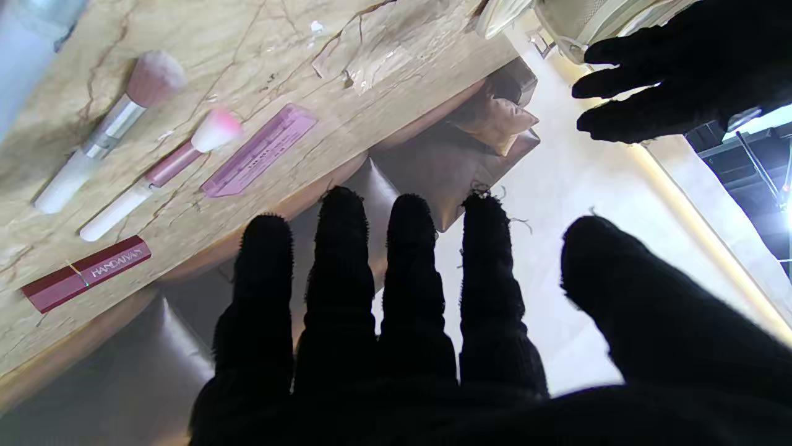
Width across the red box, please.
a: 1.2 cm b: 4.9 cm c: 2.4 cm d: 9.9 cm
c
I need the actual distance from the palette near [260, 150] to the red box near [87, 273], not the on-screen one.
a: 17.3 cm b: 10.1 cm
a
